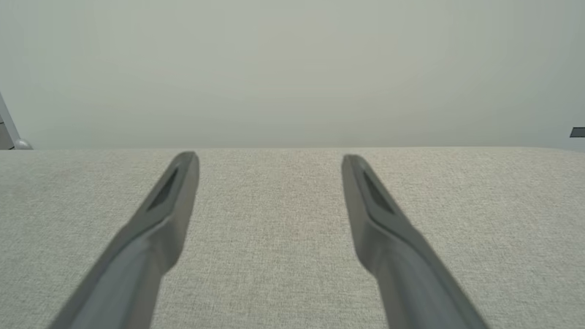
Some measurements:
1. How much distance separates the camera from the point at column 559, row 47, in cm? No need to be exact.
Approximately 57 centimetres.
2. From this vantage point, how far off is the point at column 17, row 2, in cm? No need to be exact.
Approximately 60 centimetres.
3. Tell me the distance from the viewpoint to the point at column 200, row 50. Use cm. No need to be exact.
Approximately 62 centimetres.
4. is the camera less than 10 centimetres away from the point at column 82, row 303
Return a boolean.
True
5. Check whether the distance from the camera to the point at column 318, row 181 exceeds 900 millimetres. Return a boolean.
False
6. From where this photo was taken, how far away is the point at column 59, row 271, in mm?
Approximately 293 millimetres.
